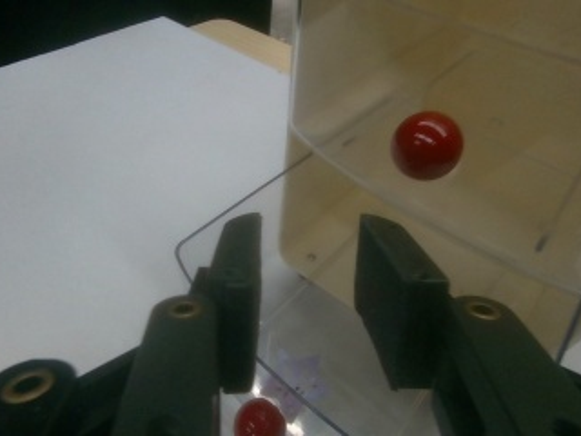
Is the surface at (255,108) farther from the camera than the surface at (333,282)?
=> yes
I'd like to know which is nearer the camera: the surface at (238,137) or the surface at (427,169).
=> the surface at (427,169)
Please compute the straight-line distance between the surface at (26,86) and the surface at (255,108). Roughly is fine.
=> ~0.21 m
Relative to the camera, is the surface at (26,86) nearer than the surface at (452,267)?
=> no
The surface at (365,35): less than 0.099 m from camera?
=> no
